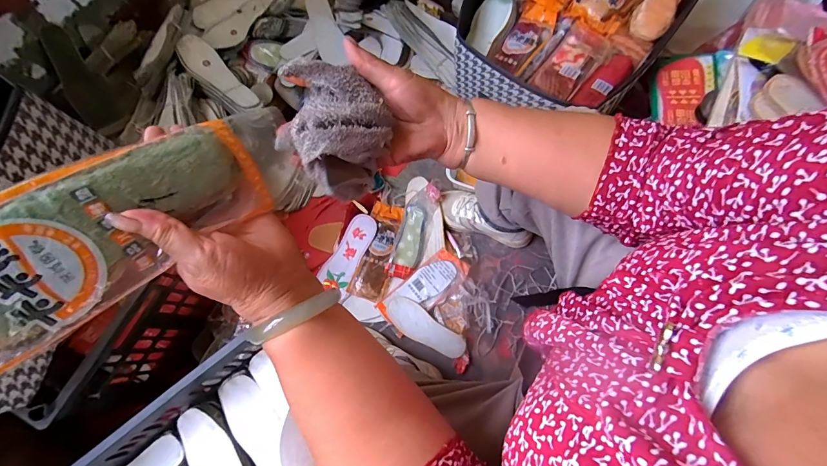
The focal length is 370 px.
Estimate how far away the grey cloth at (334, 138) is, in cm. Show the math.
Edges: (339, 64), (339, 199)
Actual size ≈ 11.3 cm
Size in the image = 199 - 64 = 135 px
Depth = focal length · actual size / size in the image = 370 · 11.3 / 135 = 31.0 cm
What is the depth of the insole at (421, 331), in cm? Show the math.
Edges: (387, 300), (462, 356)
Actual size ≈ 19.8 cm
Size in the image = √((462 - 387)² + (356 - 300)²) = 94 px
Depth = focal length · actual size / size in the image = 370 · 19.8 / 94 = 77.9 cm
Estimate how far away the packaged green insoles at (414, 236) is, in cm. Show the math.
Edges: (432, 183), (401, 279)
Actual size ≈ 22.7 cm
Size in the image = √((432 - 401)² + (279 - 183)²) = 101 px
Depth = focal length · actual size / size in the image = 370 · 22.7 / 101 = 83.2 cm
